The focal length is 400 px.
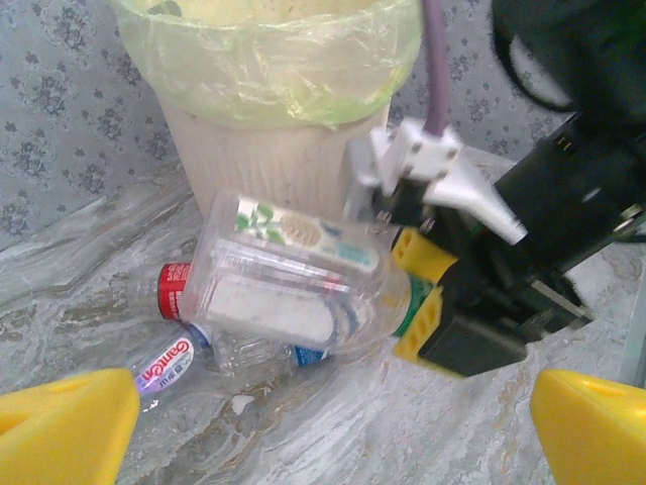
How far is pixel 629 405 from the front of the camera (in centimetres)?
7.1

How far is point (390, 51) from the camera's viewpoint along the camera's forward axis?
316mm

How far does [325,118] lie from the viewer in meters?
0.320

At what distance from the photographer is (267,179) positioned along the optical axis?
36.6cm

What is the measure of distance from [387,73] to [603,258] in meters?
0.406

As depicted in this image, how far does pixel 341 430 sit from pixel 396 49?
339mm

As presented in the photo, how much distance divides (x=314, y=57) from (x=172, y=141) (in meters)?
0.472

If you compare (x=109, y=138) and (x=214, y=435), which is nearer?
(x=214, y=435)

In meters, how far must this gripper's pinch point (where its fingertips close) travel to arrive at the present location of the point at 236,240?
0.110

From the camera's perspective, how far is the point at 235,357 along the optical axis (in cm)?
42.2

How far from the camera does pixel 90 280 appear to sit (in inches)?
19.55

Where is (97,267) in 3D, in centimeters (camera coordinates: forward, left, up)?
(51.2, 30.0, -3.1)

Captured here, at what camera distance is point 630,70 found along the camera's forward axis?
0.121m

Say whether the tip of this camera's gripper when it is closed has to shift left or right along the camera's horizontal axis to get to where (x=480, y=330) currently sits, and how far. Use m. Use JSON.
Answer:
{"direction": "right", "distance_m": 0.072}

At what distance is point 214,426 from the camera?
370 millimetres

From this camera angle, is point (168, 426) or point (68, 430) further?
point (168, 426)

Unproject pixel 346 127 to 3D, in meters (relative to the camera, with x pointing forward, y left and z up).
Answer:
(0.346, -0.016, 0.101)

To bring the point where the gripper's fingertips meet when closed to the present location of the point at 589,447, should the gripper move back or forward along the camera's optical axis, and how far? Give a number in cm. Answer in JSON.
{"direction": "back", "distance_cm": 1.9}

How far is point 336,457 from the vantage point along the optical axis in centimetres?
35.2

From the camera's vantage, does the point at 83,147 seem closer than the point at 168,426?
No

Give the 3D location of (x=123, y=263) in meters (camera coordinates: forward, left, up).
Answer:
(0.516, 0.268, -0.026)

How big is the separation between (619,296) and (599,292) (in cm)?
2.3

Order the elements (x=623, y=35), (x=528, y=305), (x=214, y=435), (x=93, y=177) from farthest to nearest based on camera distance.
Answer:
1. (x=93, y=177)
2. (x=214, y=435)
3. (x=528, y=305)
4. (x=623, y=35)

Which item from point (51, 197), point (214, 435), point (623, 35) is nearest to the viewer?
point (623, 35)

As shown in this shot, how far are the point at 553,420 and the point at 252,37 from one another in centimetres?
27.3

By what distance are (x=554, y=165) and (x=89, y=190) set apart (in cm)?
62.7

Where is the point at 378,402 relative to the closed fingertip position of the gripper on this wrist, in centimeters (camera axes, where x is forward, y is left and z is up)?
(29.4, -4.8, -12.1)
